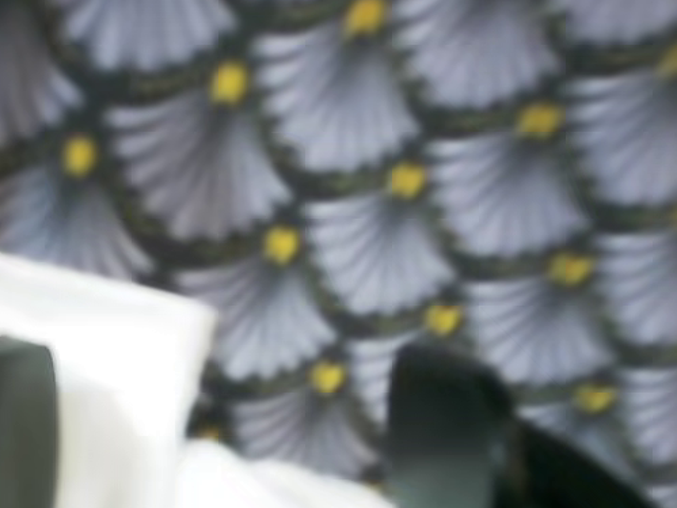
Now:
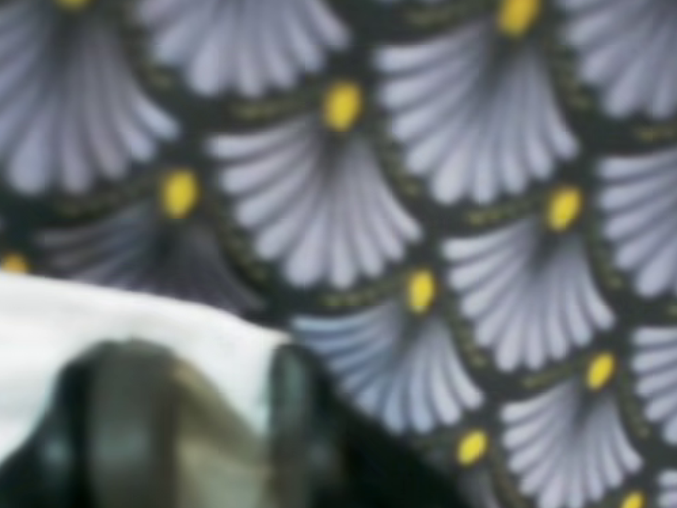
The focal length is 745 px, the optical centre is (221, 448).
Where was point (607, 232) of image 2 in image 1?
[443, 201]
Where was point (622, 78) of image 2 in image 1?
[450, 75]
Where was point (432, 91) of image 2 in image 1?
[303, 75]
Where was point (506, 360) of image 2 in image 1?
[360, 306]
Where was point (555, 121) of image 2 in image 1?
[401, 107]
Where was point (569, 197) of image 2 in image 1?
[413, 171]
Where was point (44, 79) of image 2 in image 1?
out of view
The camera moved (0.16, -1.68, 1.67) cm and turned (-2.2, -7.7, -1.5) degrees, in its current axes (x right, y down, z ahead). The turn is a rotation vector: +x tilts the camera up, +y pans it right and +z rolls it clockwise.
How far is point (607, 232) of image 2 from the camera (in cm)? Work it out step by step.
Same point in image 1: (443, 201)
Lens distortion: small
Without the rotation = (443, 201) rotated by (2.2, 7.7, 1.5) degrees = (569, 163)
Parallax in y = 163 - 232 = -69 px
Pixels from centre = 163 - 448 = -285 px
Depth = (focal length * move down - pixels from centre * move ahead) / parallax = (745 * (-1.68) - (-285) * 1.67) / (-69) = (-1251.6 - (-475.95)) / (-69) = -775.65 / (-69) = 11.2 cm
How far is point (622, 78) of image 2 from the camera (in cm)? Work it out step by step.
Same point in image 1: (450, 75)
Lens distortion: small
Without the rotation = (450, 75) rotated by (2.2, 7.7, 1.5) degrees = (582, 25)
Parallax in y = 25 - 78 = -53 px
Pixels from centre = 25 - 448 = -423 px
Depth = (focal length * move down - pixels from centre * move ahead) / parallax = (745 * (-1.68) - (-423) * 1.67) / (-53) = (-1251.6 - (-706.41)) / (-53) = -545.19 / (-53) = 10.3 cm
